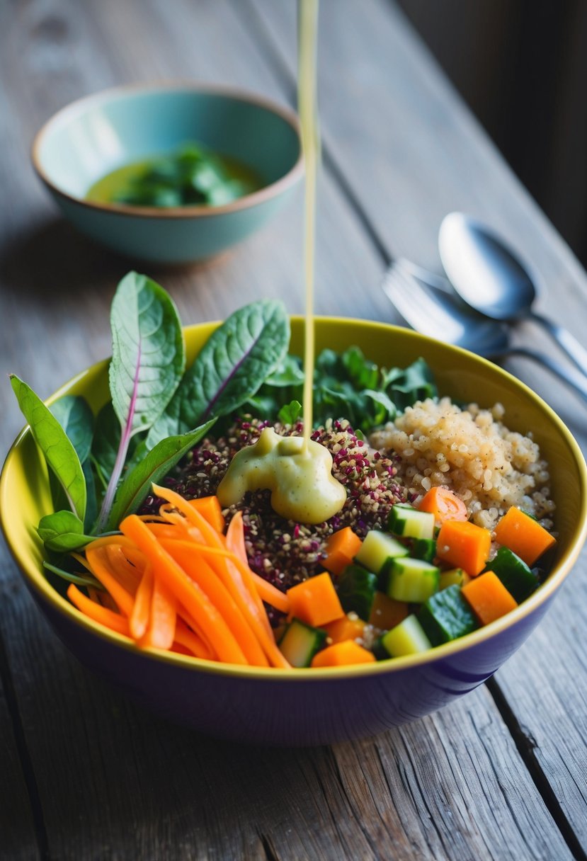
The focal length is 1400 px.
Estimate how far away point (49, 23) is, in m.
0.927
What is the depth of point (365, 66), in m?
0.883
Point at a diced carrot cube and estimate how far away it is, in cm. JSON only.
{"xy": [343, 655], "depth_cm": 41.8}
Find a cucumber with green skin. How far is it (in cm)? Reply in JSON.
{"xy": [446, 617], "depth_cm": 42.8}
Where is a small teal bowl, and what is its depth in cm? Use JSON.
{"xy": [158, 132], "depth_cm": 76.1}
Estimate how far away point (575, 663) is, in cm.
49.4
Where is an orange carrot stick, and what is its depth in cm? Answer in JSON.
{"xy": [186, 590], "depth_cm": 42.4}
